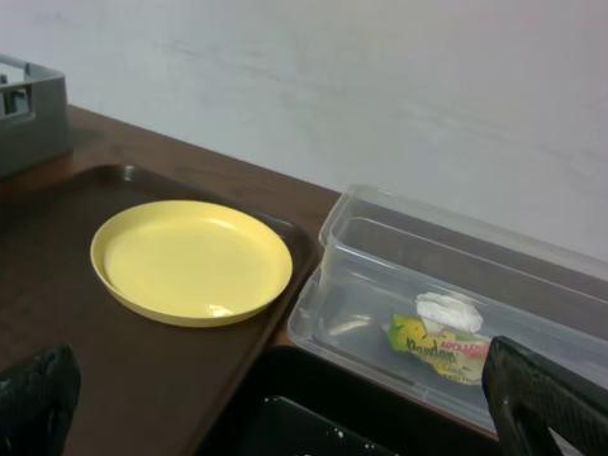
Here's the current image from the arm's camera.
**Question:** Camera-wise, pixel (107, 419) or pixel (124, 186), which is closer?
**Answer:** pixel (107, 419)

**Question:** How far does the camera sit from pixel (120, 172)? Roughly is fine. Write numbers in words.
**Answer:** fifty-one centimetres

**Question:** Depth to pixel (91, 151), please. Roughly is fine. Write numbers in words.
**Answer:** fifty-six centimetres

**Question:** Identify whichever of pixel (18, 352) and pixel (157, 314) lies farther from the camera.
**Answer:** pixel (157, 314)

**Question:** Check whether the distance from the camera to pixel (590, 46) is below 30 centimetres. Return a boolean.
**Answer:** false

